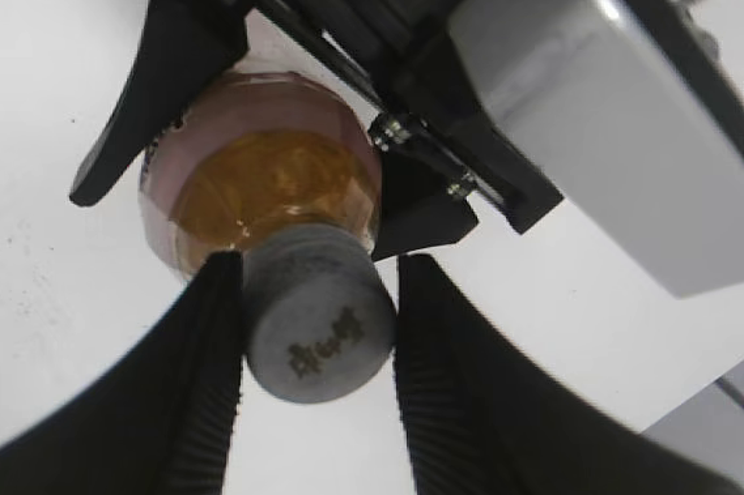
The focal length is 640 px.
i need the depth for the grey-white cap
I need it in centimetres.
10.6 centimetres
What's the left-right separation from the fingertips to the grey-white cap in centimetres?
Left by 0.1 centimetres
